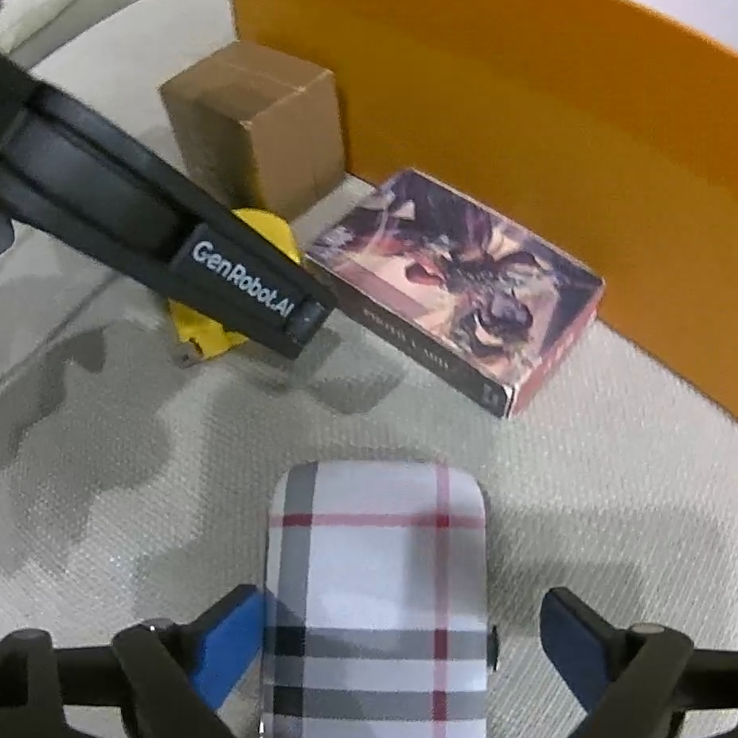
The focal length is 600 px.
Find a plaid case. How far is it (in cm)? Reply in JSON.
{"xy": [376, 603], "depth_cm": 13.3}
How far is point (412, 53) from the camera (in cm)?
17.5
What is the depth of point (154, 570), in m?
0.21
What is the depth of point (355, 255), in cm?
21.3
